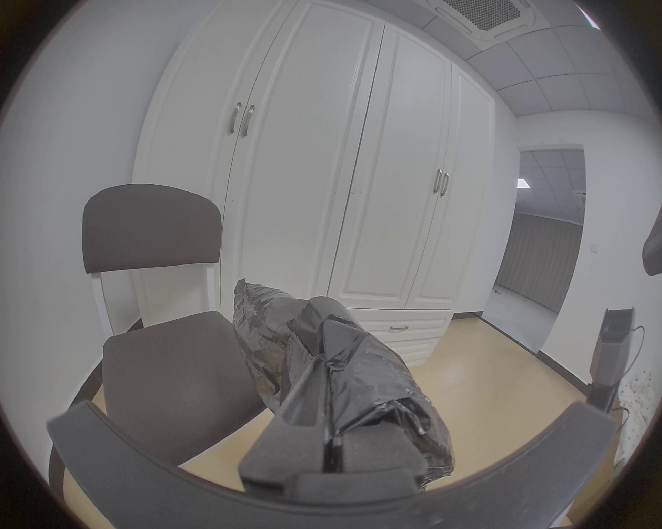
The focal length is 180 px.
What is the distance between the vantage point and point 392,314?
31.29 inches

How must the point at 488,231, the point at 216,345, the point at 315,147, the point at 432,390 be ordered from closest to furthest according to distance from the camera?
the point at 216,345 → the point at 315,147 → the point at 432,390 → the point at 488,231

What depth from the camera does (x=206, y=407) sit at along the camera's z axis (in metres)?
0.225

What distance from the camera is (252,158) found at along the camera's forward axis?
0.485m

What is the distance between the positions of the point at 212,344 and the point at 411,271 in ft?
2.562

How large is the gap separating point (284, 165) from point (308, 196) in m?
0.129

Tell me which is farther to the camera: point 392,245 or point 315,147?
point 392,245

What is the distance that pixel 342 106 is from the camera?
0.488 meters

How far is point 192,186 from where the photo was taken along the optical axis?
0.459 meters

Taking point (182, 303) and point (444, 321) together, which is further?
point (444, 321)

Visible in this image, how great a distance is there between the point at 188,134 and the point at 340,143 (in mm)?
514

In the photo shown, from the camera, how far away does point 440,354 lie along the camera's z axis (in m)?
1.185

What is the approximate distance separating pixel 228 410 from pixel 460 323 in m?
2.310

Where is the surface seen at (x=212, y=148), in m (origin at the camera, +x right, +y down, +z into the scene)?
(-0.378, -0.374, 0.440)

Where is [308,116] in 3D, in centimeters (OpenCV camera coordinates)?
(-7.5, -49.0, 47.8)

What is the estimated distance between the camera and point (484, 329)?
1.669 metres

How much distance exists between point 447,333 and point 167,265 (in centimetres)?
205.1

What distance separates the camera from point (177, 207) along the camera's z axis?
14.37 inches

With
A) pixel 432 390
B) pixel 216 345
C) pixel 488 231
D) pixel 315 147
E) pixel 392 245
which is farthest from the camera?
pixel 488 231

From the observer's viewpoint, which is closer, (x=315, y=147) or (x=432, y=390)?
(x=315, y=147)

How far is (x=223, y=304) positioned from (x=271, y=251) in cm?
27.9

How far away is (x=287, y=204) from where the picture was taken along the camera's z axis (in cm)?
55.7

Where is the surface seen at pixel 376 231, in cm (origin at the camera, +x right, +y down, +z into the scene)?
(17.2, -12.9, 66.1)
